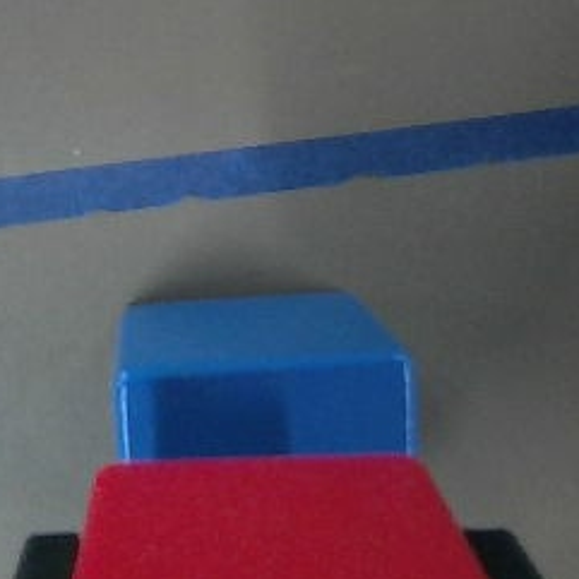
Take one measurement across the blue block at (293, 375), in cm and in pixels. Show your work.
Physical span ≈ 4.9 cm
Endpoints: (115, 380), (411, 372)
Span in pixels = sqrt((411 - 115)^2 + (380 - 372)^2) = 296 px
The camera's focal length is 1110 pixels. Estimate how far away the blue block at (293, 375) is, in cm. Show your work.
Depth = focal length * physical span / span in pixels = 1110 * 4.9 / 296 = 18.4 cm
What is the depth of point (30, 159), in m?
0.226
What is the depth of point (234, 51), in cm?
22.5
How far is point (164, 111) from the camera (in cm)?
22.5
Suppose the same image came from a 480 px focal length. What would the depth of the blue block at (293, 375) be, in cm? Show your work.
Depth = focal length * physical span / span in pixels = 480 * 4.9 / 296 = 7.9 cm
